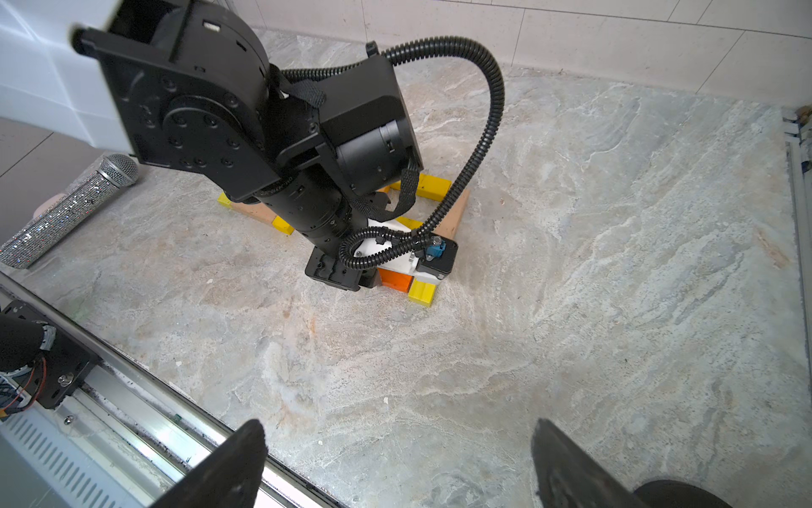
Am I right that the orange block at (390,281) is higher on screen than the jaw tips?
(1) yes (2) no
(1)
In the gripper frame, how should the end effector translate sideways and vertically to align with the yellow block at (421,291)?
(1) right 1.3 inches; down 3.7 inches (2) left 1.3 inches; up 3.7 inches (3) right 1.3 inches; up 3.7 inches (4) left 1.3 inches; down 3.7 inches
(1)
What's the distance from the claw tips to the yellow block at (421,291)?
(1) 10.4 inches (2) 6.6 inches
(1)
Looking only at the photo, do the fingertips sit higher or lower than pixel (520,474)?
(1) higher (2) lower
(1)
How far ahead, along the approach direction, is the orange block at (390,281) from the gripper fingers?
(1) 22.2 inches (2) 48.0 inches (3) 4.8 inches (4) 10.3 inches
(4)
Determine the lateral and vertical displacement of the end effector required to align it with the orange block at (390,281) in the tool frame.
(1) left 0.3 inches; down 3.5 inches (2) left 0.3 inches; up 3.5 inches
(1)
